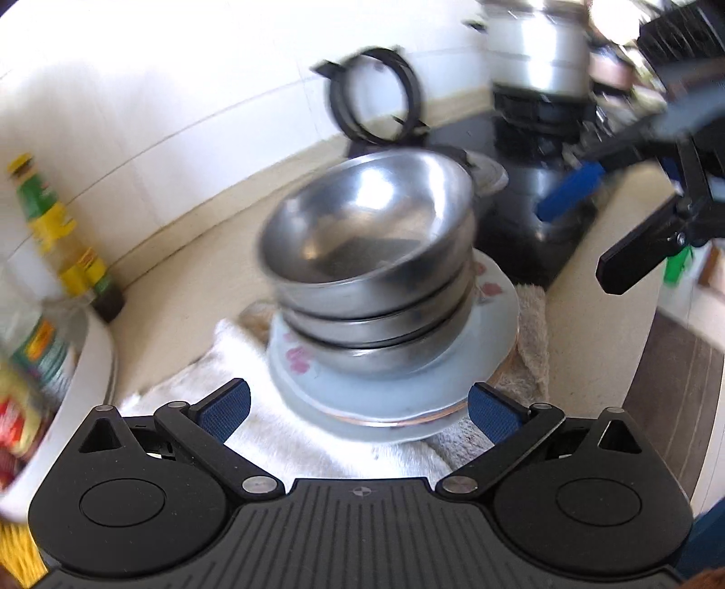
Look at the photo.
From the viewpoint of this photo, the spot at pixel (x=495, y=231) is 401 mm away.
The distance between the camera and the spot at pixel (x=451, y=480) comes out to 61 mm.
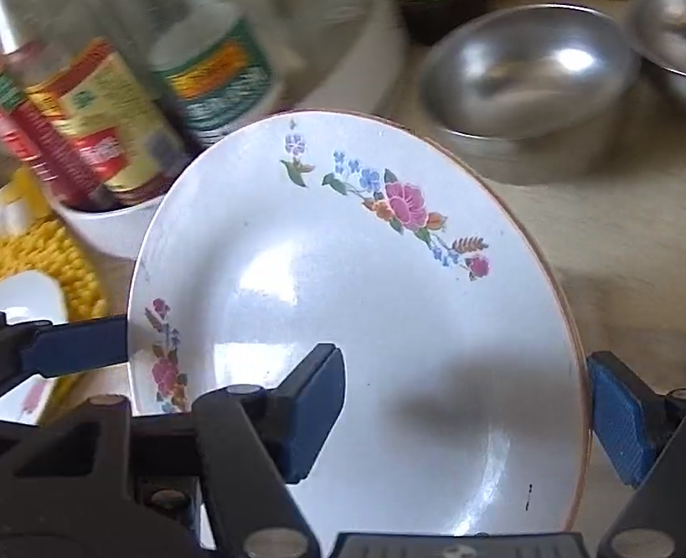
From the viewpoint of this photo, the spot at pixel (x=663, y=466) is 69 mm away.
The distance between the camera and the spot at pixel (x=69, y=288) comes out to 406 mm.
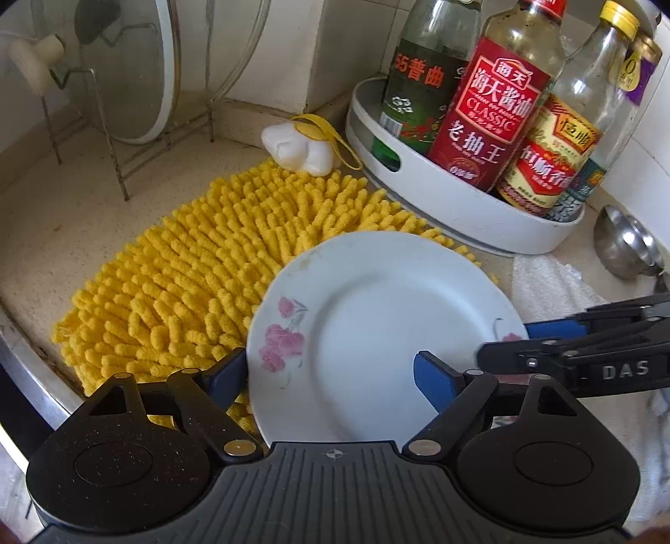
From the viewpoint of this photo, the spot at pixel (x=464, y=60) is 176 mm away.
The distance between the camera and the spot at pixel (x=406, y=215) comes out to 226 mm.
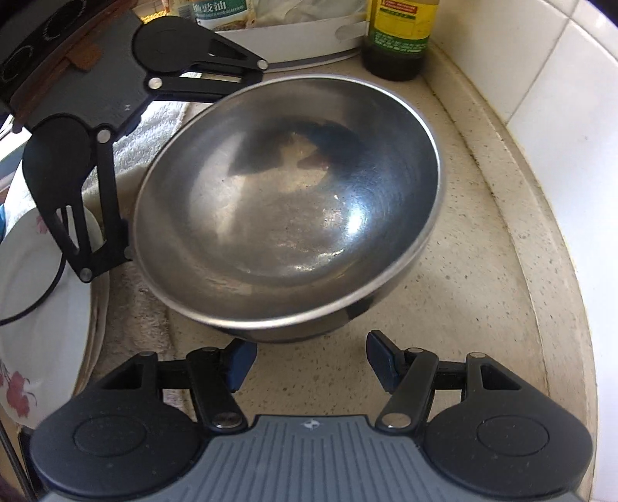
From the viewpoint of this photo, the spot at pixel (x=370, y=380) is 159 mm away.
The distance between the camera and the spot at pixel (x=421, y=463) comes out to 42 mm.
